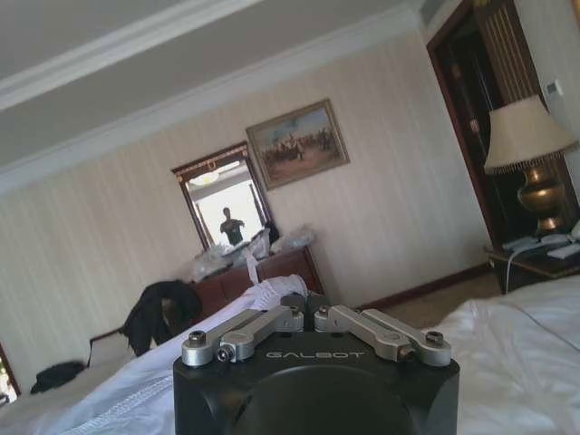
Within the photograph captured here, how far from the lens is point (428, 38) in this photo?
10.053ft

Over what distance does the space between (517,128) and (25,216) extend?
4.180m

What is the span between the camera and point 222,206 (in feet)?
10.911

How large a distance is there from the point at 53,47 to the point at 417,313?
3.241 meters

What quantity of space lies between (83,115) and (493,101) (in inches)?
135.39

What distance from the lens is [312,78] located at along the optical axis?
10.628ft

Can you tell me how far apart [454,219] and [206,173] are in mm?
2340

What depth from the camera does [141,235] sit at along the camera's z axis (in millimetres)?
3445

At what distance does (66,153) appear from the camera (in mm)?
3433

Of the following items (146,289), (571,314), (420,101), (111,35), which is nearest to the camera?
(571,314)

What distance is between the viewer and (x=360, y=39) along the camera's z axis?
318.5 cm

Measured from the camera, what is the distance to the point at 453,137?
320.2 cm

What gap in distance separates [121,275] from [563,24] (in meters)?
3.763

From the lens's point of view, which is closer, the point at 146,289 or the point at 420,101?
the point at 146,289

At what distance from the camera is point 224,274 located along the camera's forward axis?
2920mm

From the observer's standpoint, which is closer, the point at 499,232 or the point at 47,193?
the point at 499,232

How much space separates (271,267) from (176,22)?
1.869 metres

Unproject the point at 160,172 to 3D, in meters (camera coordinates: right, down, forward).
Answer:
(-1.194, -0.453, 3.390)

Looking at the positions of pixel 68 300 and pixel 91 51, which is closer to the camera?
pixel 91 51

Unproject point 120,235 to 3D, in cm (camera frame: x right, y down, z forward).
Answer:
(-161.1, 15.0, 345.9)

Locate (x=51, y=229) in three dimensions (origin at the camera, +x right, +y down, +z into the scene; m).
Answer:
(-2.333, 0.098, 3.501)

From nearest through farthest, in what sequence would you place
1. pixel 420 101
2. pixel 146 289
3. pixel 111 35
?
pixel 111 35, pixel 146 289, pixel 420 101

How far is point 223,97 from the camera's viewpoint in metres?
3.301
